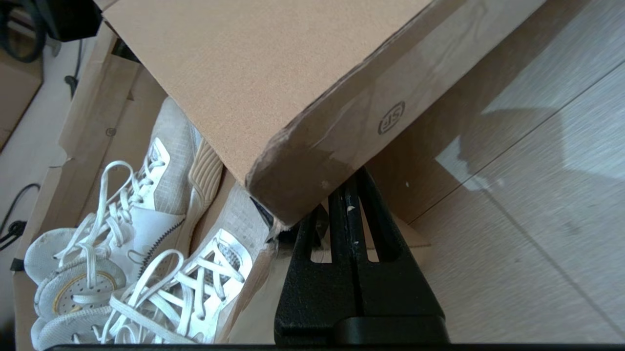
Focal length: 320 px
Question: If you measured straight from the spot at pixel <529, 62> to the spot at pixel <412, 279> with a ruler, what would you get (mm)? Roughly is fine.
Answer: 212 mm

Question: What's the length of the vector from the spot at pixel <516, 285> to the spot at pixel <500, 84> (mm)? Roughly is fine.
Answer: 136 mm

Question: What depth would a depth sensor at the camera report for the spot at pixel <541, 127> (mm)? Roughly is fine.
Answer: 201 mm

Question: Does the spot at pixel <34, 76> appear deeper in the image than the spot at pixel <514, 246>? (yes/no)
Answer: Yes

